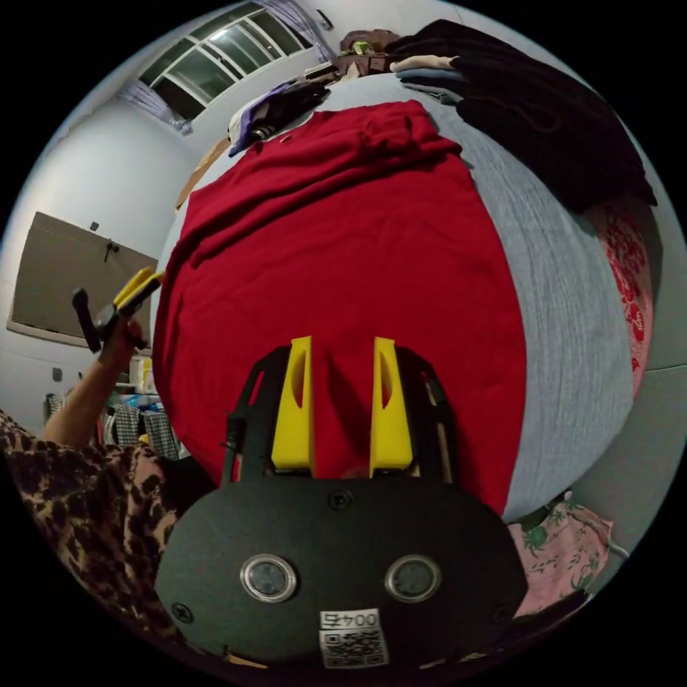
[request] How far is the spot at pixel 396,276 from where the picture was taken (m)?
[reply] Approximately 0.16 m.
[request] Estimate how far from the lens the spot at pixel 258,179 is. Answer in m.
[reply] Somewhere near 0.23 m.
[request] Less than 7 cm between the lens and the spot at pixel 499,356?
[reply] No.
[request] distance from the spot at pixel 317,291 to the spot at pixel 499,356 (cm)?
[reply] Straight line: 16 cm.
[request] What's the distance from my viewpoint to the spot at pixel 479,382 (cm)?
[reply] That's 13 cm.
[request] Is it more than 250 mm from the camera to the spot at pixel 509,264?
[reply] No.
